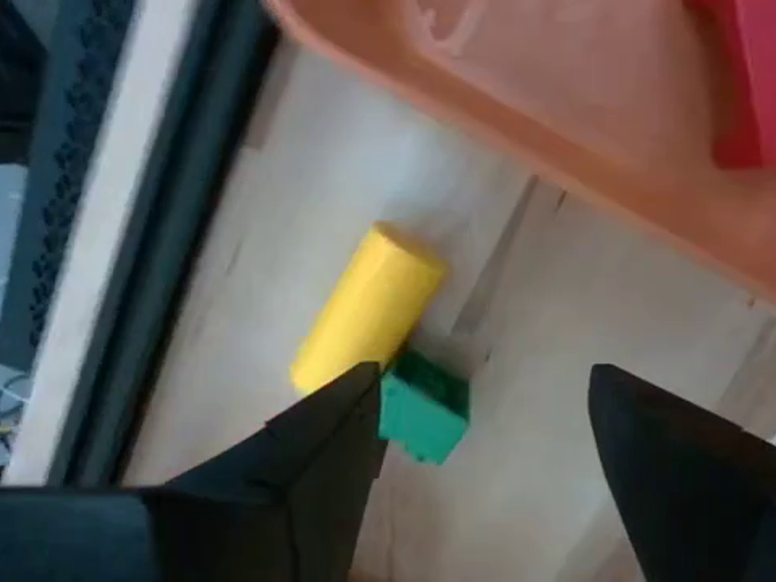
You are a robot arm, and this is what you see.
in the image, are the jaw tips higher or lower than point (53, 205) Lower.
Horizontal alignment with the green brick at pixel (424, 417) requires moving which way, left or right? Left.
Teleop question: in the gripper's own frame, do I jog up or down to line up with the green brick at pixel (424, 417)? Down.
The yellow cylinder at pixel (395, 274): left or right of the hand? Left.
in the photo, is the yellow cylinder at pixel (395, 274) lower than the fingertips No.
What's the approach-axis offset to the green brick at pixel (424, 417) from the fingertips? 2.1 in.
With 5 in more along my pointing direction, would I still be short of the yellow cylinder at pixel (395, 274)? No.
